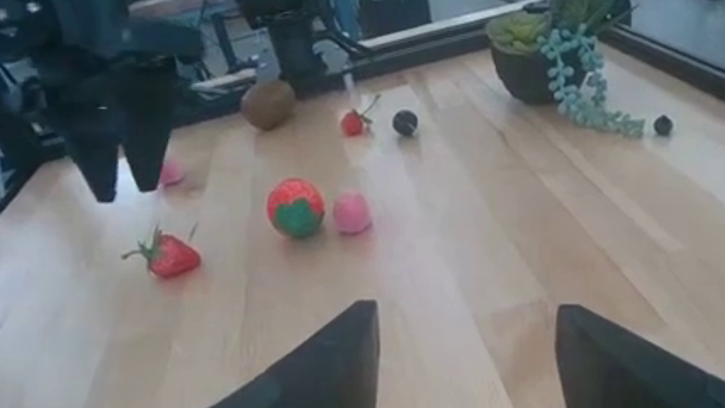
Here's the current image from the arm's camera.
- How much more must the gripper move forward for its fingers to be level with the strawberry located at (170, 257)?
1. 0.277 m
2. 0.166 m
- 1
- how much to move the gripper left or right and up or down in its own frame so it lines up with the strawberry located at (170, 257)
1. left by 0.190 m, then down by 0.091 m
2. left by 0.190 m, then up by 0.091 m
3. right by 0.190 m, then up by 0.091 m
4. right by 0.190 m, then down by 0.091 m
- 1
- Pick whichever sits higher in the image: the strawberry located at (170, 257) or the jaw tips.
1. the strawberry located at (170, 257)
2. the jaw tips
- 1
